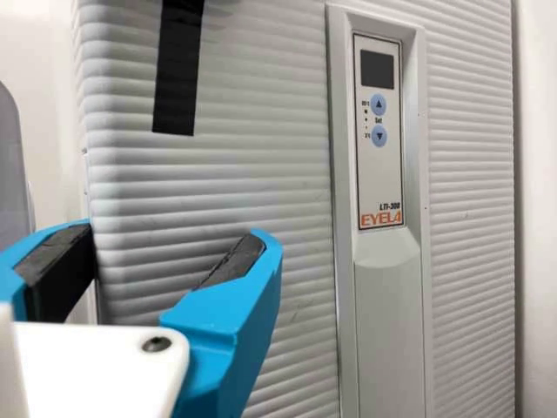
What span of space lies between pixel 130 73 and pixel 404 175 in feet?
0.534

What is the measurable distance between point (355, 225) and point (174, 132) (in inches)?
4.46

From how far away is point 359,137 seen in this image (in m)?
0.224

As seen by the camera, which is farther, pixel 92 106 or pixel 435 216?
pixel 435 216

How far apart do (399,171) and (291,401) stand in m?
0.144

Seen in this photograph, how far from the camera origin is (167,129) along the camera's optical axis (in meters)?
0.165

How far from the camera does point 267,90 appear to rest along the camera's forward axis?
19.2cm

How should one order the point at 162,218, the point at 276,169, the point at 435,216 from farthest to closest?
the point at 435,216 → the point at 276,169 → the point at 162,218

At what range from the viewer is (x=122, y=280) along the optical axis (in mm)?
143

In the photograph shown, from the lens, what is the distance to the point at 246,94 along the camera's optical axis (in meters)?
0.185

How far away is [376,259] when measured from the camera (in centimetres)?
23.0

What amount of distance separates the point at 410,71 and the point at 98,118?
0.172 meters

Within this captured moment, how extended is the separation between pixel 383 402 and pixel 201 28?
0.225 m

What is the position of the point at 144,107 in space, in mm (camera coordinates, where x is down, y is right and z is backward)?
(-41, -54, -161)

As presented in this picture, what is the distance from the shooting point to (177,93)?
0.549 feet

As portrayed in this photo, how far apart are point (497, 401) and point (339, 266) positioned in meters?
0.177

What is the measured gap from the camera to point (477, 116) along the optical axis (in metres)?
0.261

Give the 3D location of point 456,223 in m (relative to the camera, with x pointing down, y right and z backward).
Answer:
(0.010, 0.118, -0.260)

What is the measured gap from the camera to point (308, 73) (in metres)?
0.204

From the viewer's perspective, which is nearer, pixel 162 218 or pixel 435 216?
pixel 162 218

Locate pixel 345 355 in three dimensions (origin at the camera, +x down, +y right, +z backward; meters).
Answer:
(0.083, 0.038, -0.221)

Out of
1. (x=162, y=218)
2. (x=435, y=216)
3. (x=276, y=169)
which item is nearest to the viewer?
(x=162, y=218)

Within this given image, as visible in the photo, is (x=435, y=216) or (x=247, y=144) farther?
(x=435, y=216)
